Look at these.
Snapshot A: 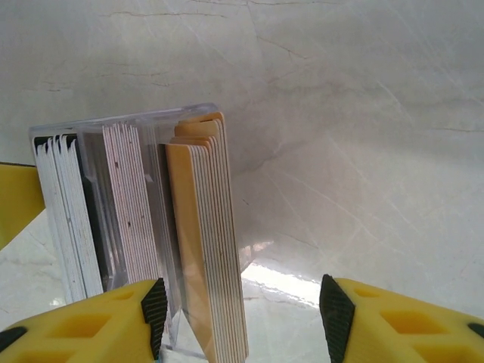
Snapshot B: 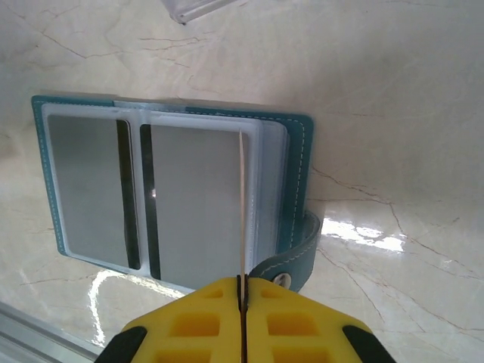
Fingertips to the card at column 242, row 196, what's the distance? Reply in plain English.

The fingertips are 5.0 centimetres from the card at column 242, row 196.

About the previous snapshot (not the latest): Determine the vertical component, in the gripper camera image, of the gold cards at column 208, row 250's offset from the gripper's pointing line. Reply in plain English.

A correction of 1.1 centimetres up.

